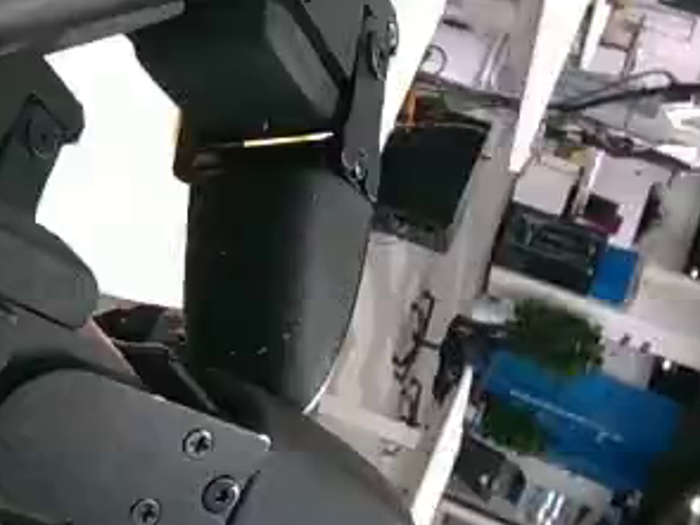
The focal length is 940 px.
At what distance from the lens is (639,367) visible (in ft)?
16.754

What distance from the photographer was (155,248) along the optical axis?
434 mm

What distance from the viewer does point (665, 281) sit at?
16.653 ft

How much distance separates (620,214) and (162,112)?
496.6 cm

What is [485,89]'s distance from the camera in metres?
2.514

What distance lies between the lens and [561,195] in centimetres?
520.1

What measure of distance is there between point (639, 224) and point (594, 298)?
0.465m

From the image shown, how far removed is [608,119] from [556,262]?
9.158ft

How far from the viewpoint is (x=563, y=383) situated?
16.903 feet

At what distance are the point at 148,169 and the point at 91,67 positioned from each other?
0.078 metres

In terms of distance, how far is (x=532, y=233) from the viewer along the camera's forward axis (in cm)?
520.1

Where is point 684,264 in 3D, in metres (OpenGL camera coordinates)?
(1.751, -0.007, -5.122)

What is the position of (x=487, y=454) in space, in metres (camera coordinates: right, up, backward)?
(0.731, -1.038, -5.194)

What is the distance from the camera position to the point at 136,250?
0.415m

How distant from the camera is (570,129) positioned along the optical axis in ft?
8.818

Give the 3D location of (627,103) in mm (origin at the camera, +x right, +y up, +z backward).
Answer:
(691, 403, -2407)
